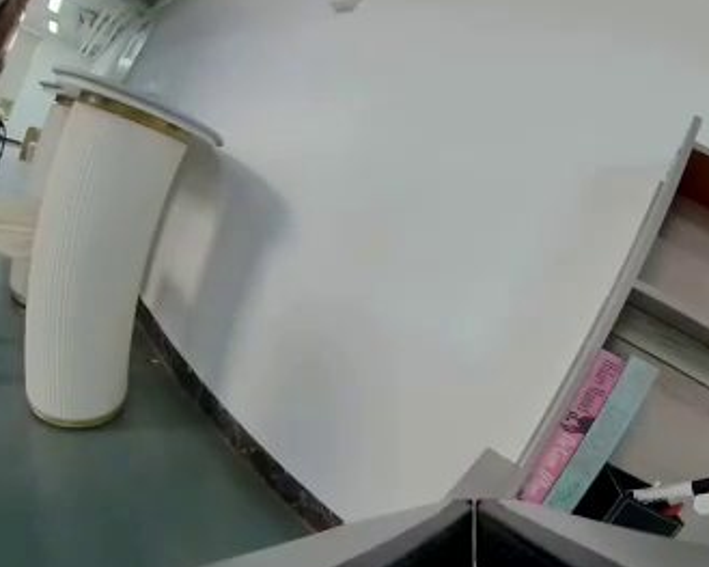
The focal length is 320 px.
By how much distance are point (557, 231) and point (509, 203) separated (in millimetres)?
101

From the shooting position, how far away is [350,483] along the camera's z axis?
642mm

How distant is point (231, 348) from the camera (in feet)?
3.12

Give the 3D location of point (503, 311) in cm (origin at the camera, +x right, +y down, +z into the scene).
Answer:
(24.5, 4.2, 50.5)

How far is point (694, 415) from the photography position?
0.916 ft

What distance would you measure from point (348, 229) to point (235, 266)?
0.41 m

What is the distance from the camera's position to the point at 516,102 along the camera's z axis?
0.56 meters

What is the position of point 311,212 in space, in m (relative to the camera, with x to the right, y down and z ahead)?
(-0.105, -0.170, 0.826)

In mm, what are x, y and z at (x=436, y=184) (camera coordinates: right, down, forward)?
(151, -199, 631)

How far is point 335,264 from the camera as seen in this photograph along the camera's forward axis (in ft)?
2.46

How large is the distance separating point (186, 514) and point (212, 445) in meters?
0.26

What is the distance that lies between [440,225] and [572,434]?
17.33 inches

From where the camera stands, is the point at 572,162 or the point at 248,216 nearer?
the point at 572,162

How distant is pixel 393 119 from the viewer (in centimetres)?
73.2

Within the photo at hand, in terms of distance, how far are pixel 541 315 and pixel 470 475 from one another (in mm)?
280

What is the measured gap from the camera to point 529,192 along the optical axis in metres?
0.52

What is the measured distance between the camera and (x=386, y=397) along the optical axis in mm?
616

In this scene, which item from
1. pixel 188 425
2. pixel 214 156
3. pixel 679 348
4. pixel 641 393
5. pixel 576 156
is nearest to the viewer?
pixel 641 393

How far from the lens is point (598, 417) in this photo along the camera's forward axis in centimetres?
25.9

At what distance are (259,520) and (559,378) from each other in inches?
29.47

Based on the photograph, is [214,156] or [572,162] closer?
[572,162]

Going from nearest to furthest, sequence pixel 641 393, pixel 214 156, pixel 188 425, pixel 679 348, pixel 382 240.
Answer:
pixel 641 393 < pixel 679 348 < pixel 382 240 < pixel 188 425 < pixel 214 156

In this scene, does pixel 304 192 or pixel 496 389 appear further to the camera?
pixel 304 192
